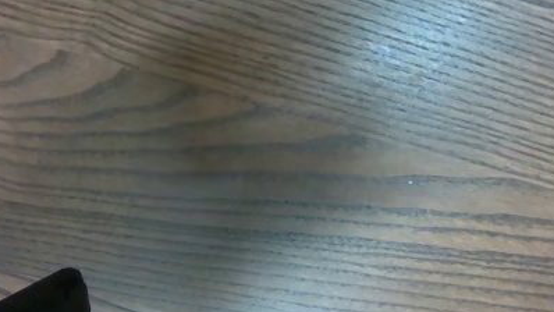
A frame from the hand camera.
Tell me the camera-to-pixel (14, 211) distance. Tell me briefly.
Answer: 9.4 in or so.
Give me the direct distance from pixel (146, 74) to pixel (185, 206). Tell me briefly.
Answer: Roughly 2.6 in in a straight line.
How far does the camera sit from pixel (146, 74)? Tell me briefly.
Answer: That's 8.5 in.
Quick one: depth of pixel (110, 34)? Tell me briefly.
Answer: That's 8.4 in.
